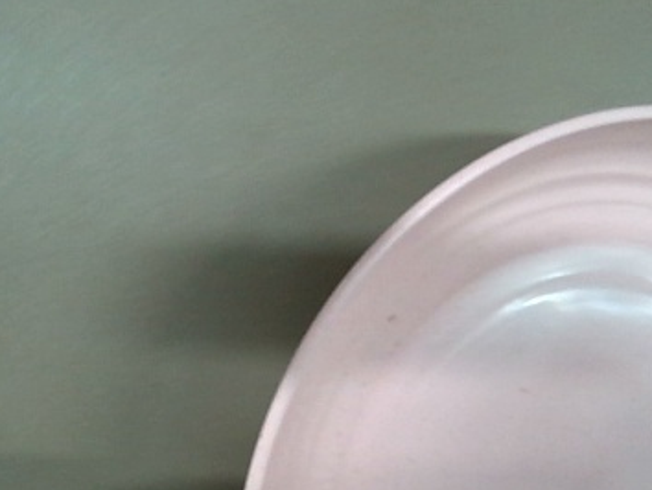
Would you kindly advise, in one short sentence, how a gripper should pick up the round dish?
Please grip it gently by the rim and keep it level while lifting.
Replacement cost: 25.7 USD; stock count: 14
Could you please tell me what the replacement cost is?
25.7 USD
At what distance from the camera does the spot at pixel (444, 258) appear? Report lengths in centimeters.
18.4
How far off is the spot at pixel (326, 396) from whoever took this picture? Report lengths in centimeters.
17.5
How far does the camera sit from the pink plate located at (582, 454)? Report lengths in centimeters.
20.3
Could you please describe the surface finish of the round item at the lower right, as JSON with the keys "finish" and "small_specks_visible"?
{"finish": "smooth and glossy", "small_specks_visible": true}
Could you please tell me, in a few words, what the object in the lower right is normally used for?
Holding or serving food
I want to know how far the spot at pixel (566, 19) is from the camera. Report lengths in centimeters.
20.1
